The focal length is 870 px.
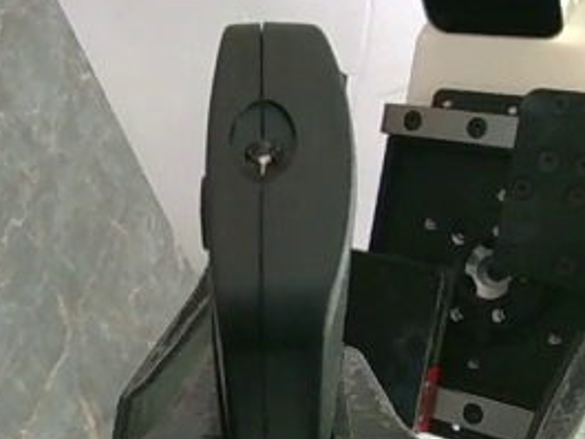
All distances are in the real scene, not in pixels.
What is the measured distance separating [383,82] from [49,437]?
0.441m

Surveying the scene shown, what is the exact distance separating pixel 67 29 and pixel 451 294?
571 mm

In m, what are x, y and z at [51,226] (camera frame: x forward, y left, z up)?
(0.580, 0.161, -0.005)

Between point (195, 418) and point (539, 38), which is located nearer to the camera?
point (195, 418)

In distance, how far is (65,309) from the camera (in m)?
0.554

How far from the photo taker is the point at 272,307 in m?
0.078

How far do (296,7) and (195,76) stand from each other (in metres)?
0.109

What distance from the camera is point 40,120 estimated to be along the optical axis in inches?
24.53

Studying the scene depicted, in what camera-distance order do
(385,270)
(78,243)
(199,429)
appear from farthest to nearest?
(78,243), (385,270), (199,429)

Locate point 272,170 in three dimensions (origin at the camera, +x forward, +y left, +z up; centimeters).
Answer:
(7.9, 0.2, 0.4)

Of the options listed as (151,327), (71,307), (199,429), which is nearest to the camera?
(199,429)

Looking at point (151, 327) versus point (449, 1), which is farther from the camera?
point (151, 327)

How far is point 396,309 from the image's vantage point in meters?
0.242

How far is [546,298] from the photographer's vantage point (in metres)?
0.233

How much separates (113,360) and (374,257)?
1.254 feet

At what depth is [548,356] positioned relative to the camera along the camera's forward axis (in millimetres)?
233

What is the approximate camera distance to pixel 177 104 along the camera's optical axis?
0.791m

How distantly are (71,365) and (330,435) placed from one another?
0.454m

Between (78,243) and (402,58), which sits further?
(402,58)

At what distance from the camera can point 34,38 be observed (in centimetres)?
66.8

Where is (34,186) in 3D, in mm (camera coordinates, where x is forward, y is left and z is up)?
(577, 172, 22)

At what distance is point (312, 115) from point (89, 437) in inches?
18.86

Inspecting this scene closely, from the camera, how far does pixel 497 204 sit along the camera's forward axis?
0.247m
